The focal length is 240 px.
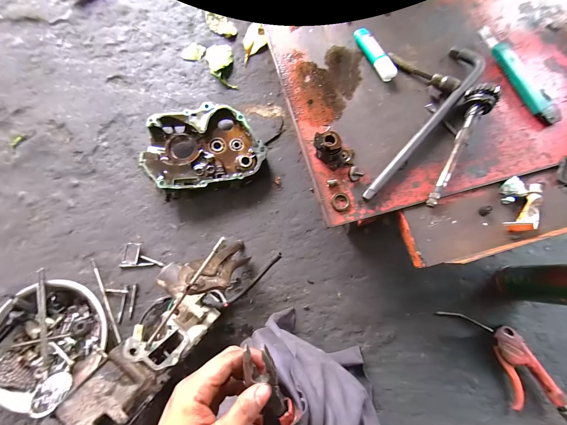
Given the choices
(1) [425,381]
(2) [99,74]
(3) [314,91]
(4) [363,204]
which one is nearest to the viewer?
(4) [363,204]

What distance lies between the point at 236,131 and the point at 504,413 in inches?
29.01

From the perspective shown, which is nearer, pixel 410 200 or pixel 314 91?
pixel 410 200

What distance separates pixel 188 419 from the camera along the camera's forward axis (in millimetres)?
196

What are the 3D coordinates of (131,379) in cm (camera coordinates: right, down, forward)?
(-17.6, 19.4, 28.2)

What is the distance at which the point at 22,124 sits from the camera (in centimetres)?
57.4

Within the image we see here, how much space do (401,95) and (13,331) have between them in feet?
2.643

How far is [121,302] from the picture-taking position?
479 millimetres

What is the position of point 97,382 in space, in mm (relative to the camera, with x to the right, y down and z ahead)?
(-209, 191, 272)

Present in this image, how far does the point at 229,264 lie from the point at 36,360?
1.374 feet

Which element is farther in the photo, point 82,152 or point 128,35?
point 128,35

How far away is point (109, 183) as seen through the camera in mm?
547

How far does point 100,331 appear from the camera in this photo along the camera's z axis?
0.455 metres

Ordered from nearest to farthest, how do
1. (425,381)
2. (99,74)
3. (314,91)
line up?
(314,91) < (425,381) < (99,74)

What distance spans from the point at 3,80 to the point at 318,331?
95.3 cm

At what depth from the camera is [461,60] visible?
0.407 meters

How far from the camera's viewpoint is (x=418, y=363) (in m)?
0.451

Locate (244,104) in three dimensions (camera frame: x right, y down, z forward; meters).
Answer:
(-0.095, -0.260, 0.585)

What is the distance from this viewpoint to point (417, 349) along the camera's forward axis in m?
0.456

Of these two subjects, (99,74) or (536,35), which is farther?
(99,74)

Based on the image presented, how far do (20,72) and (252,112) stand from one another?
0.595m

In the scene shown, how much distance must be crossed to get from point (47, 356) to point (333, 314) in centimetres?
53.8

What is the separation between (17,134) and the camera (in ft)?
1.875
